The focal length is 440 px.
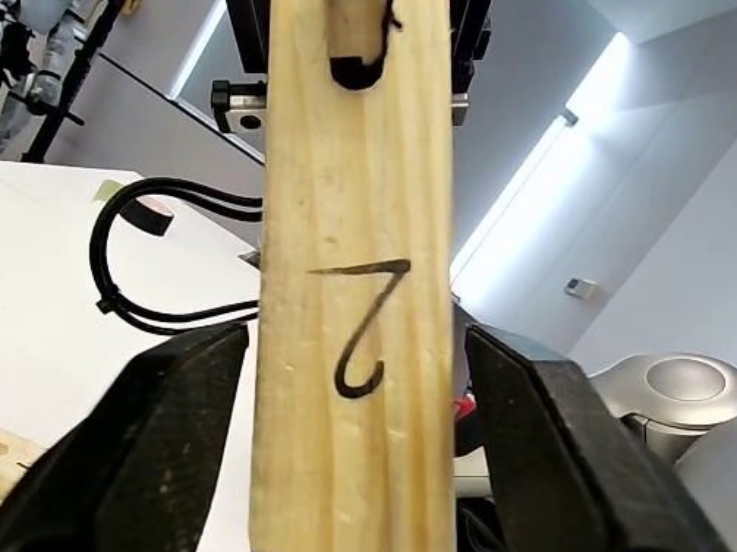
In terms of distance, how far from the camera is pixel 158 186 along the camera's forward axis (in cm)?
19.0

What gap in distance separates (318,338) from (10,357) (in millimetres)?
434

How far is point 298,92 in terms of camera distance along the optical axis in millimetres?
100

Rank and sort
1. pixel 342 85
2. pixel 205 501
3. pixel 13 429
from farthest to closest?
pixel 13 429 → pixel 342 85 → pixel 205 501

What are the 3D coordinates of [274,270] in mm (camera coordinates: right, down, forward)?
(-20, -1, 95)

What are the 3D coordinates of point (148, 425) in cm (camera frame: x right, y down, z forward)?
(-3.1, 2.1, 6.1)

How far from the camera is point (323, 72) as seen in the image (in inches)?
3.92

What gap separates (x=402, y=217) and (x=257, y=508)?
67mm

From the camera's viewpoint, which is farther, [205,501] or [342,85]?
[342,85]

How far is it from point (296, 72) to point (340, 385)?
6.9cm

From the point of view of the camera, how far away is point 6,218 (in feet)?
1.996

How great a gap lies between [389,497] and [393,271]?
44 mm

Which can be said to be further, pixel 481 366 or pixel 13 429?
pixel 13 429

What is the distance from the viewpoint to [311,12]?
10.2 cm

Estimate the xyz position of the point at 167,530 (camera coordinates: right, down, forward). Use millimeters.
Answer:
(-30, 39, 66)

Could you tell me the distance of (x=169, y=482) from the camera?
0.217ft

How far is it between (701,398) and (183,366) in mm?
297

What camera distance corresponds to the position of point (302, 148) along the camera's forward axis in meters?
0.098

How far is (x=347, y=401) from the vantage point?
8.8cm

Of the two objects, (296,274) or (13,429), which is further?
(13,429)

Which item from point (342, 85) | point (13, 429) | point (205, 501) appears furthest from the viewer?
point (13, 429)

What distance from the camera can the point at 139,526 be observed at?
0.059m
